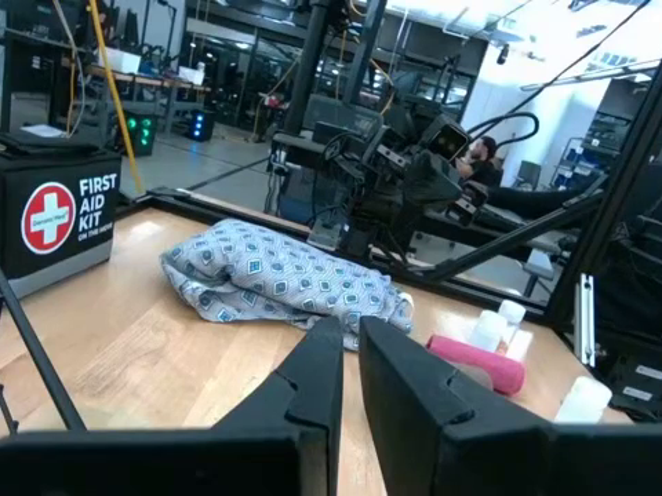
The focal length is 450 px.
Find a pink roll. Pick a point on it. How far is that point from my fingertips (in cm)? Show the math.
Where the fingertips would meet: pixel (351, 330), depth ≈ 11.0 cm
Pink roll: pixel (504, 369), depth ≈ 48.6 cm
Ahead = object depth − fingertip depth = 48.6 − 11.0 = 37.6 cm
Right of the fingertips ≈ 20.2 cm
Down from the fingertips ≈ 11.0 cm
Straight-line distance = √(ahead² + right² + down²) = √(37.6² + 20.2² + 11.0²) = 44.1 cm
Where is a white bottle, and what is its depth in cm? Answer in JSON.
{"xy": [589, 394], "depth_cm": 43.2}
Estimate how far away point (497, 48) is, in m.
4.361
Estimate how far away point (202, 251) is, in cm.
51.3
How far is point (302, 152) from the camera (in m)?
1.161
